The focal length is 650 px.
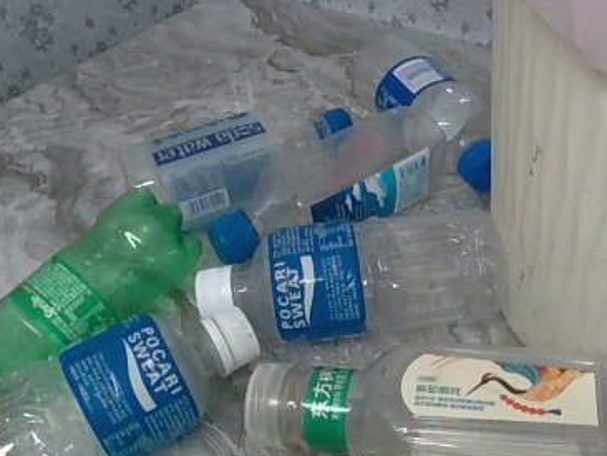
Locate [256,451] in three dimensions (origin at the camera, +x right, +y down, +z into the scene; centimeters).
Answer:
(-2.4, 11.2, 31.6)

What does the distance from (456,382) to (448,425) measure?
0.020 meters

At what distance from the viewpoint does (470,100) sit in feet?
1.491

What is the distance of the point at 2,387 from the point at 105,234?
0.106 metres

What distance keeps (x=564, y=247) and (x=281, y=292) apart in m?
0.137

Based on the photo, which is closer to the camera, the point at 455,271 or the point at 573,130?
the point at 573,130

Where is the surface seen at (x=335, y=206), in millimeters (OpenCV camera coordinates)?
(20, -12, 394)

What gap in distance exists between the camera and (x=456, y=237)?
33.7 centimetres

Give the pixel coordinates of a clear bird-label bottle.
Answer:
[446,418]

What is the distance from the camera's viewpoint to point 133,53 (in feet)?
2.280

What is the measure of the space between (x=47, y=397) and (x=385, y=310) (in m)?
0.170

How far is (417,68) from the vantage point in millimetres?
477

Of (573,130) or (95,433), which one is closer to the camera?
(573,130)

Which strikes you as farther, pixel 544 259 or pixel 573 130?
pixel 544 259

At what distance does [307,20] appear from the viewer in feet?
2.325

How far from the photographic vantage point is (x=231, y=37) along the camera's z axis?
698 mm

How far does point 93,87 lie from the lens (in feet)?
2.128

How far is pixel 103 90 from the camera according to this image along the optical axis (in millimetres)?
639
